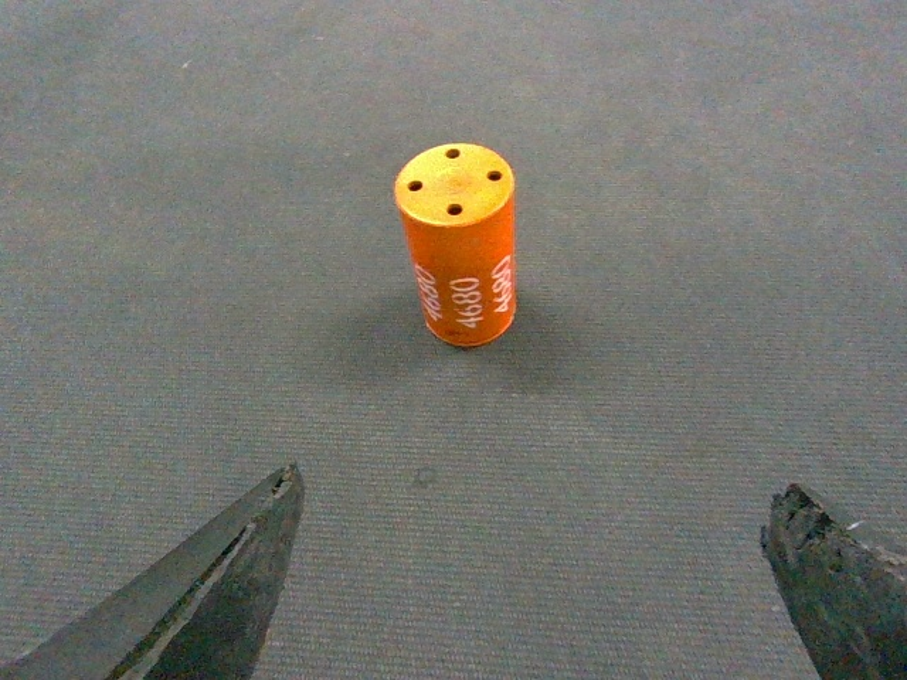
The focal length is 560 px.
<question>Check whether the width of the orange cap at (455, 190) is under 8.2 cm.</question>
<answer>yes</answer>
<question>Guess the length of the orange cap at (455, 190).</question>
<answer>8.5 cm</answer>
<question>Tell me the distance from the camera to the orange cap at (455, 190).</question>
<answer>20.3 cm</answer>
